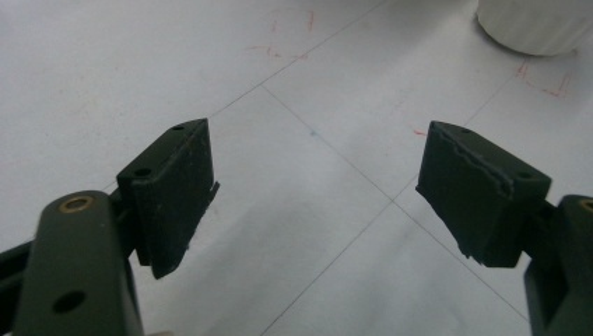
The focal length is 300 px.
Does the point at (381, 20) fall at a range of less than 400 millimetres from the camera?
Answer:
Yes
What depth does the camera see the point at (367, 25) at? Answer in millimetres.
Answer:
191 millimetres
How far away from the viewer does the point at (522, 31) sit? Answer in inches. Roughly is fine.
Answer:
7 inches
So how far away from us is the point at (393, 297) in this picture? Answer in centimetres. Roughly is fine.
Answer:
12 centimetres
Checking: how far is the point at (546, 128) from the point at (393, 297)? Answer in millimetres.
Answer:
122 millimetres
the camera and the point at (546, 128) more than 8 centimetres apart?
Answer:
Yes
